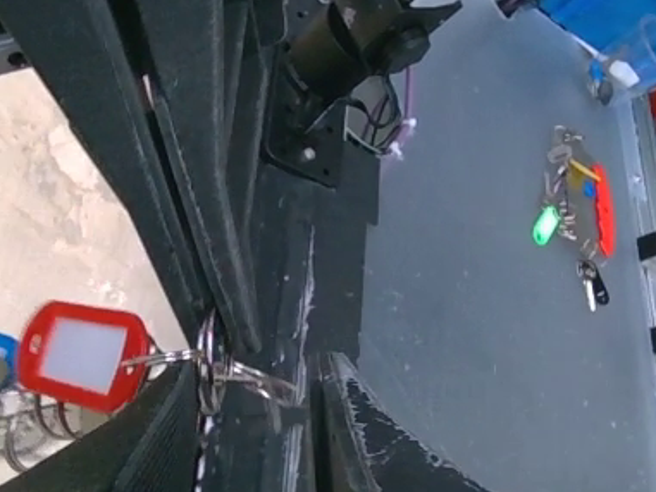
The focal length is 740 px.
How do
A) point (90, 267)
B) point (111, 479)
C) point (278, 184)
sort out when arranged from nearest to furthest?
point (111, 479), point (90, 267), point (278, 184)

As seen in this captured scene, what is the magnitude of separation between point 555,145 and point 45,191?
56.6 centimetres

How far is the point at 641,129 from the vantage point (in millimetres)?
966

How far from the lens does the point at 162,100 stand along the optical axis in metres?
0.134

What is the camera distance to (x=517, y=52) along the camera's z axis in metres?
0.845

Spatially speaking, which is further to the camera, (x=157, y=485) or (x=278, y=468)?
(x=278, y=468)

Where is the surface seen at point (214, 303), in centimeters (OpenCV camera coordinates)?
(-2.3, 1.2, 15.0)

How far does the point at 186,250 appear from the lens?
14.5cm

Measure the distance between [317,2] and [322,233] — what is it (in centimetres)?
22.4

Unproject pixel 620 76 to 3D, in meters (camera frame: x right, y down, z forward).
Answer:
(0.361, -0.210, 0.924)

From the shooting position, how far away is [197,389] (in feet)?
0.427

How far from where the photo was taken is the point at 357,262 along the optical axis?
57.0 cm

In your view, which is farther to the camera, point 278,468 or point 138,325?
point 278,468

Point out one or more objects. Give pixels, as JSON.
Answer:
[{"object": "keyring", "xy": [210, 348]}]

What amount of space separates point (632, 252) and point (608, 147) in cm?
13.8

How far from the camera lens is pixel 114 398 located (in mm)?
154

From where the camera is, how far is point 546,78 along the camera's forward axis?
2.844 ft

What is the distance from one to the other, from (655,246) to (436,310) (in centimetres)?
36.7
